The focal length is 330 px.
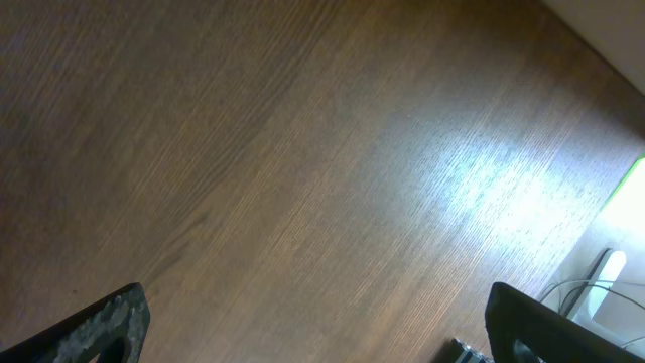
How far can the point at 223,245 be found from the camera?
0.339 metres

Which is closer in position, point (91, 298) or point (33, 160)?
point (33, 160)

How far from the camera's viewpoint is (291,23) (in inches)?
12.59

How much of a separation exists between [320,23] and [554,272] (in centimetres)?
39.3

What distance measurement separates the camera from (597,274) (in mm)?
1313

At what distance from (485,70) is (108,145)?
1.288 ft

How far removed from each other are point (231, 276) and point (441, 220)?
0.779 ft

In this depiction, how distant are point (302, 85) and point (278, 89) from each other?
25 millimetres

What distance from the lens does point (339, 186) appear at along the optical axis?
34.6 cm

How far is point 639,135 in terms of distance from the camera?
1.244ft

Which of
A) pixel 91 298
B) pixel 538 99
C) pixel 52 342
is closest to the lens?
pixel 52 342

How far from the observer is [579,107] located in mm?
366

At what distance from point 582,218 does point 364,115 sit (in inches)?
11.47

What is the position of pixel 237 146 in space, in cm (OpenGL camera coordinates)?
(-8.2, 3.4, -32.9)

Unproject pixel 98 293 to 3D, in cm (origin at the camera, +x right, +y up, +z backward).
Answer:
(-22.6, -11.6, -33.1)

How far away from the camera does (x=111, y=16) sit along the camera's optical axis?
0.985ft

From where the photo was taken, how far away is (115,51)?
304mm

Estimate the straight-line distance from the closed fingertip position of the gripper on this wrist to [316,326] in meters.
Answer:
0.297

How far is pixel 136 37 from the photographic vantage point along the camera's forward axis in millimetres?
305

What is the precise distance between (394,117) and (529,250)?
0.228 metres

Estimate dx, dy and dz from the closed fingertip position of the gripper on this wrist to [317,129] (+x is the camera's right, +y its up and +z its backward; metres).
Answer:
(-0.001, 0.087, -0.241)

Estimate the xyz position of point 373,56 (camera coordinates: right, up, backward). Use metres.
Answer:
(0.055, 0.126, -0.333)

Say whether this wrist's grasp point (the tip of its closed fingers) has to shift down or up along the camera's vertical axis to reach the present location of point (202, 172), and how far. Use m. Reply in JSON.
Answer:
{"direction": "up", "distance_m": 0.042}

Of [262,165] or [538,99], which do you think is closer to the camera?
[262,165]

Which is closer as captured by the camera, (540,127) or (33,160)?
(33,160)

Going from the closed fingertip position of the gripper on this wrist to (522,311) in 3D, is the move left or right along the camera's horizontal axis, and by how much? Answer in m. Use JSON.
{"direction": "right", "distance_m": 0.049}

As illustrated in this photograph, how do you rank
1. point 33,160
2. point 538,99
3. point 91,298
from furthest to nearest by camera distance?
point 538,99, point 91,298, point 33,160
